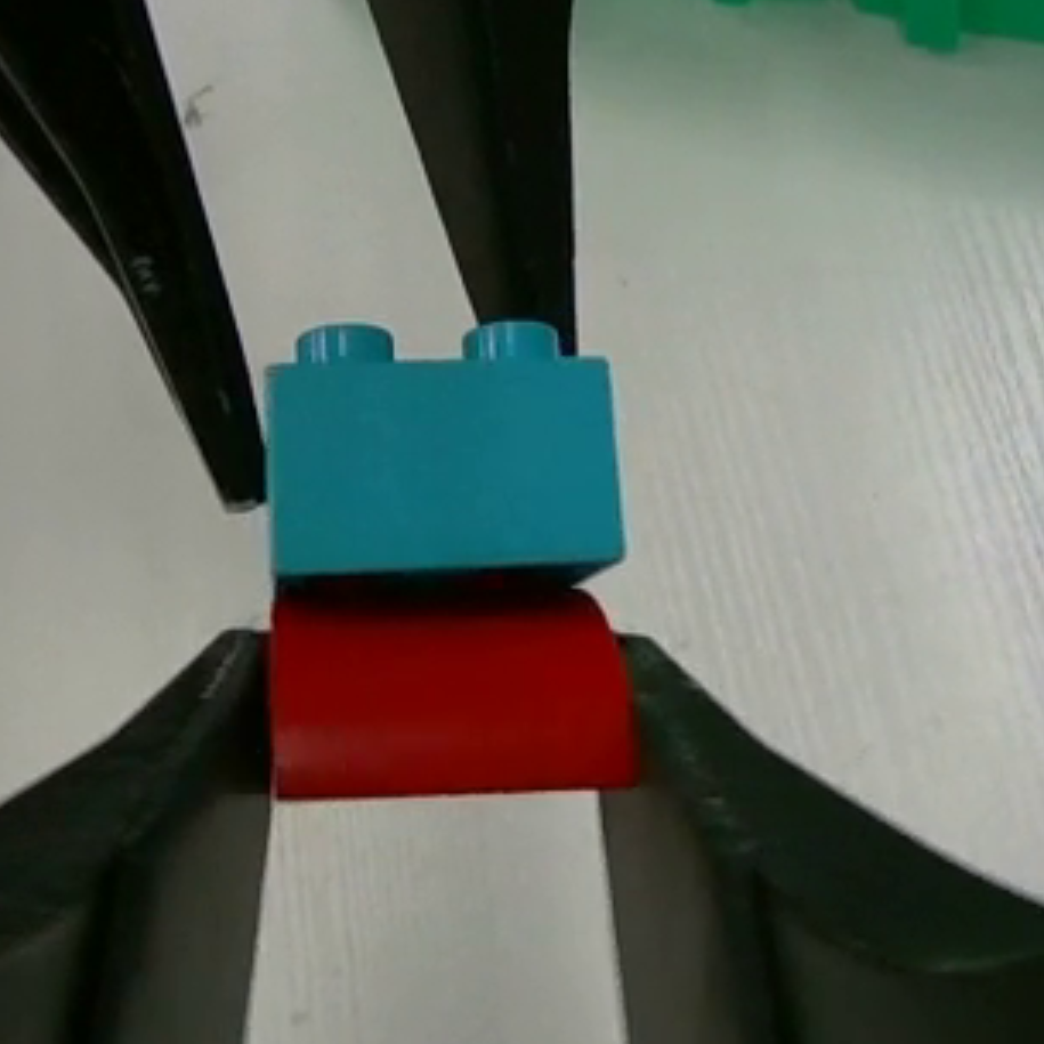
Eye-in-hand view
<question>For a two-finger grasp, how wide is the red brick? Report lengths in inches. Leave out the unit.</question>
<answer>0.7</answer>
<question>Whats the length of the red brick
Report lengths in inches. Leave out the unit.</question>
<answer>1.2</answer>
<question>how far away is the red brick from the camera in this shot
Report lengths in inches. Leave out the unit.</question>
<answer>4.6</answer>
